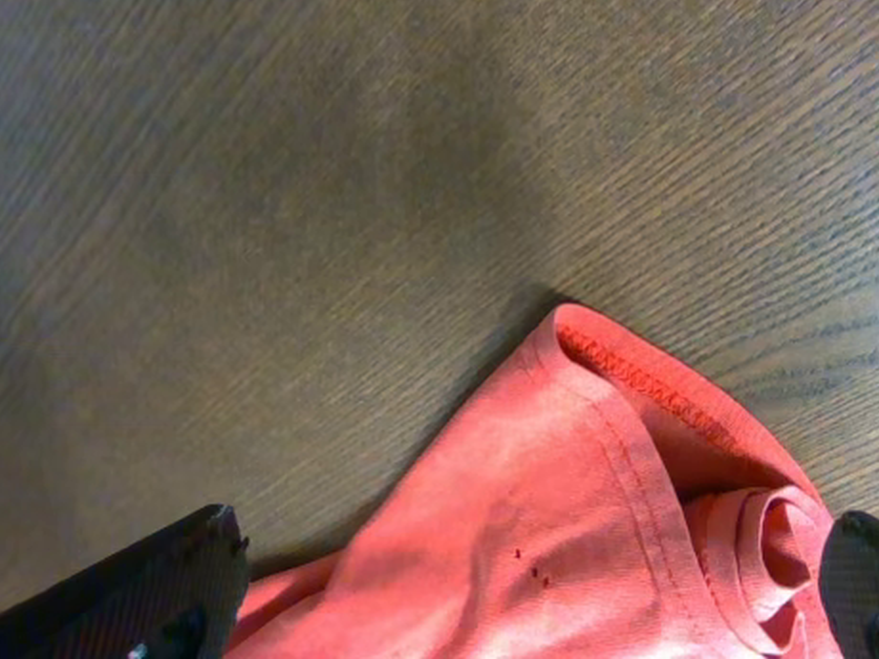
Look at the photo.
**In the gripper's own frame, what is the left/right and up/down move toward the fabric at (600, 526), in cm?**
Move the gripper 1.9 cm to the right and 5.9 cm down.

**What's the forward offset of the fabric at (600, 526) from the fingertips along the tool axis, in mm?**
About 66 mm.

